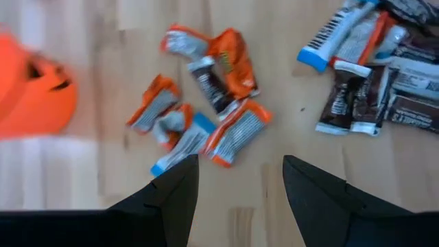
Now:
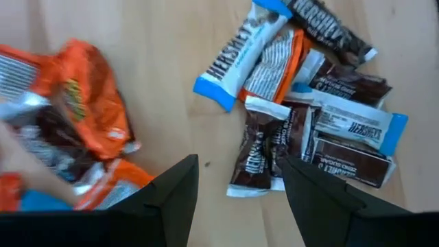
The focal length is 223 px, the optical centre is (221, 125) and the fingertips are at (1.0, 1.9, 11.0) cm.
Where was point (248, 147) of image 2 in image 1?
[334, 96]
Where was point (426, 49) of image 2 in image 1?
out of view
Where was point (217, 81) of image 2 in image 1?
[315, 51]
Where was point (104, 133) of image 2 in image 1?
[240, 82]
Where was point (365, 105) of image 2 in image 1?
out of view
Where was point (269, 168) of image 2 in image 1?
[350, 114]
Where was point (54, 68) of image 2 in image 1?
[215, 45]
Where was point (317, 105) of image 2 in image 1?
[395, 67]
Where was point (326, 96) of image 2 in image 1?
[405, 61]
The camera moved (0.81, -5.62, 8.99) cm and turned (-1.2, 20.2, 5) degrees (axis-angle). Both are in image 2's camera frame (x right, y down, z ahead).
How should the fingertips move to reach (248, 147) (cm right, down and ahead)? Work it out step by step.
Match in image 1: (334, 96)
Lens distortion: small
Corrected for the turn = (334, 96) rotated by (1.2, -20.2, -5) degrees = (245, 89)
Parallax in y = 89 - 147 = -58 px
Pixels from centre = 89 - 125 = -36 px
Depth = (focal length × move down - pixels from centre × move ahead) / parallax = (223 × (-5.62) - (-36) × 8.99) / (-58) = (-1253.26 - (-323.64)) / (-58) = -929.62 / (-58) = 16.0 cm
Right of the camera = (x - centre x) × depth / focal length = (248 - 221) × 16.0 / 223 = 1.9 cm
Down from the camera = (y - centre y) × depth / focal length = (147 - 125) × 16.0 / 223 = 1.6 cm
From the fingertips = (right, down, depth) - fingertips = (1.9, 1.6, 16.0) - (1.0, 1.9, 11.0) = (0.9, -0.3, 5.0) cm
Between the fingers? no
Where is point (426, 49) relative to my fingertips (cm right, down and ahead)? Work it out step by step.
Match in image 1: out of view, so can't triangulate
Depth by eye ≈ 19.2 cm
Right of the camera ≈ 17.9 cm
Down from the camera ≈ -6.6 cm
From the fingertips = (right, down, depth) - fingertips = (17.9, -6.6, 19.2) - (1.0, 1.9, 11.0) = (16.9, -8.5, 8.2) cm
Between the fingers? no
